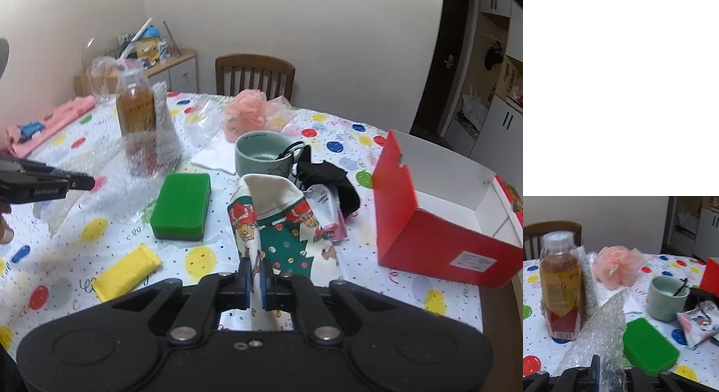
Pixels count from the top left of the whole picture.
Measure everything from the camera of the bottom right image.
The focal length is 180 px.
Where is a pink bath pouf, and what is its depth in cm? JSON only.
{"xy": [618, 267], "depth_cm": 41.1}
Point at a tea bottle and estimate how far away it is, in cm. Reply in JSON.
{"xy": [563, 286], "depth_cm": 24.3}
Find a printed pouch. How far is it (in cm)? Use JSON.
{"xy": [703, 322], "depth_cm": 32.7}
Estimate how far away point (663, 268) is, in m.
0.565
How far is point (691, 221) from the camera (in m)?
2.310
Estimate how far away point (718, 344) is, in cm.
31.6
